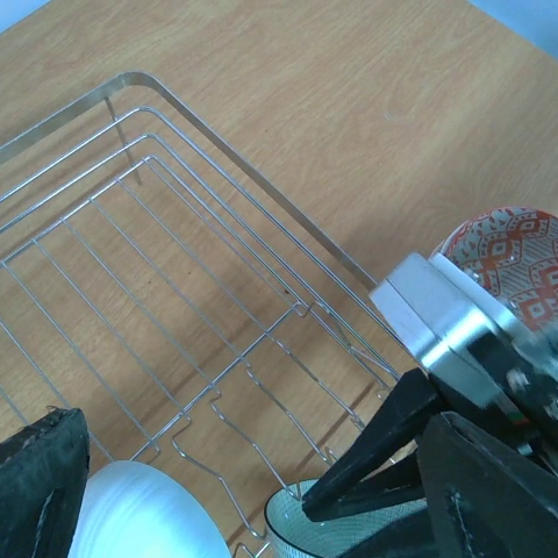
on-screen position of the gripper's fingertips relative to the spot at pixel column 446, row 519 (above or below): above
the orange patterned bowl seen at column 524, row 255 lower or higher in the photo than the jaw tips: higher
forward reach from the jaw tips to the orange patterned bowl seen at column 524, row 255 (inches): 10.5
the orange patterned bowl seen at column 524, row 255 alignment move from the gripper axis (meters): 0.216 right; 0.072 down
